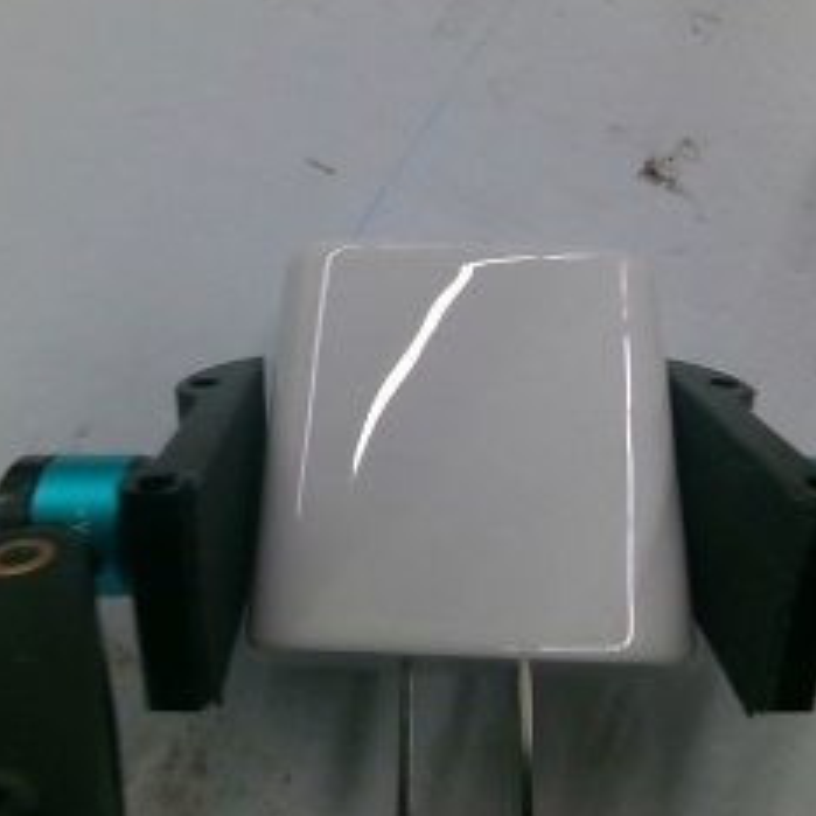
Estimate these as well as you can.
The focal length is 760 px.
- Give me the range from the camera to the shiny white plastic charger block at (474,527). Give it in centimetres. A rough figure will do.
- 8 cm
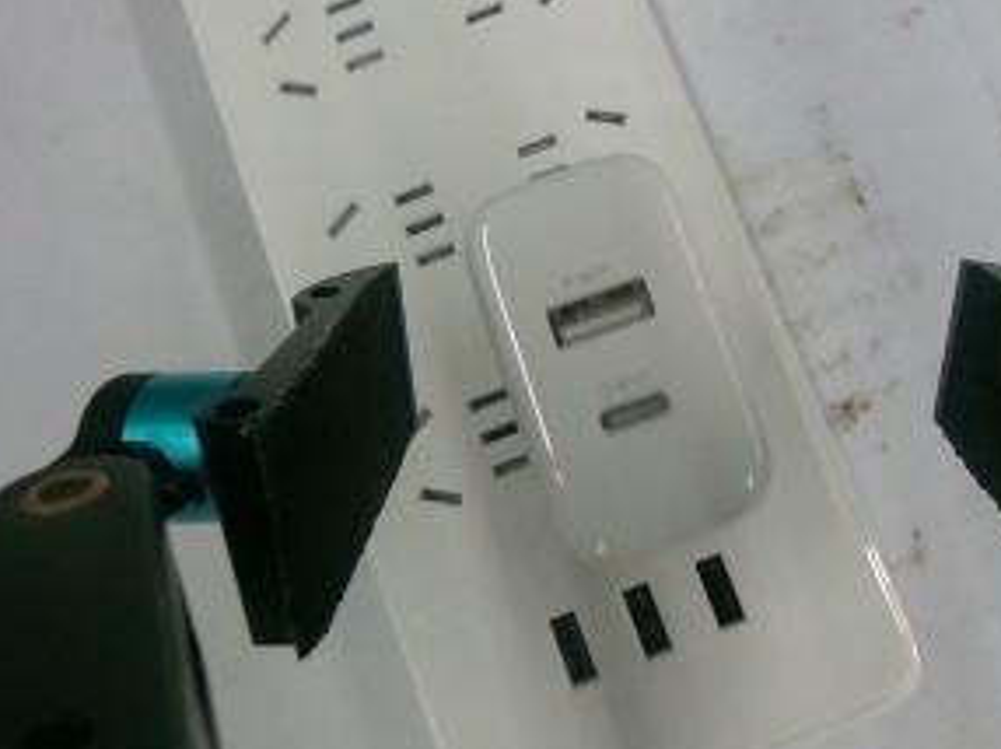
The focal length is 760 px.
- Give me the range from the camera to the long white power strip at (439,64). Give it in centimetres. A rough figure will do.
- 14 cm
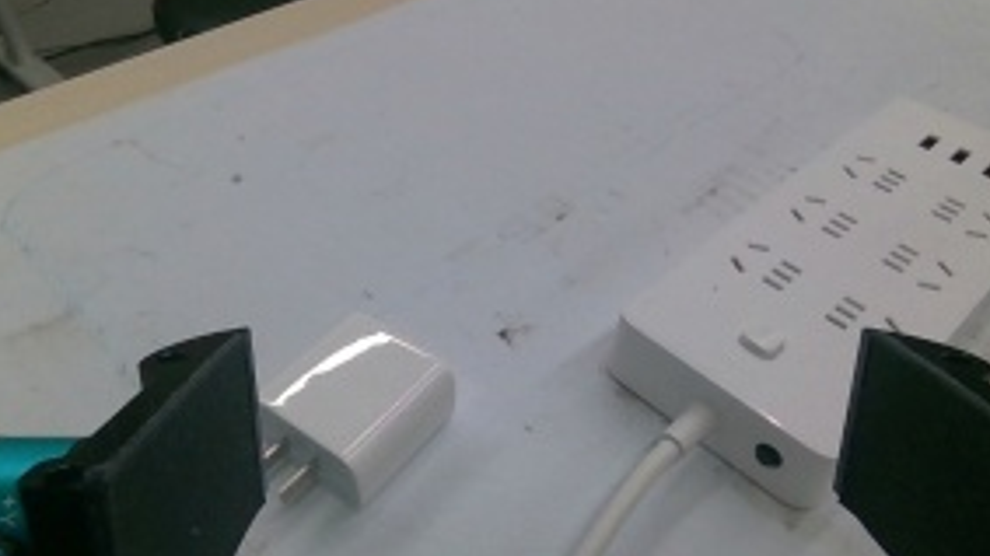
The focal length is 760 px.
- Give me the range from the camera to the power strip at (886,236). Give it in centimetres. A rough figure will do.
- 29 cm
